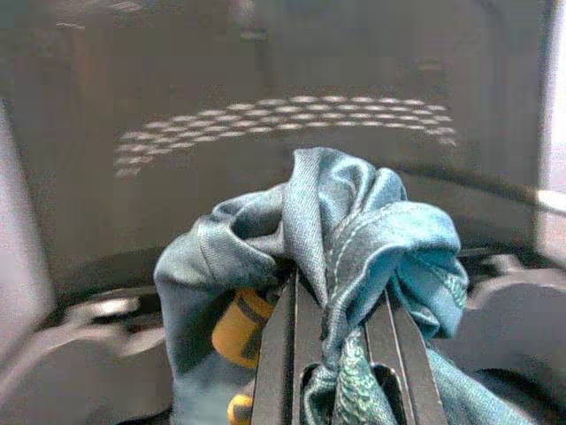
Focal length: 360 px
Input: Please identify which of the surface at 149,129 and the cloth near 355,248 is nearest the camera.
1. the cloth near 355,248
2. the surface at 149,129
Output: 1
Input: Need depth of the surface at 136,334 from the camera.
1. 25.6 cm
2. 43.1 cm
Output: 1
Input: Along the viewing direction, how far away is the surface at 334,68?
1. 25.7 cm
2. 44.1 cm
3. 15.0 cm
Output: 1
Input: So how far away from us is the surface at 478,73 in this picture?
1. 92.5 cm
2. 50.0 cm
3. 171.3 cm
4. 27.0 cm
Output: 4
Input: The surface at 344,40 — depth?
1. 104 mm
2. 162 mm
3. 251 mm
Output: 3
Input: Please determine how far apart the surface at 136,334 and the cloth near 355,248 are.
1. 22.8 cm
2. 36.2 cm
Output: 1
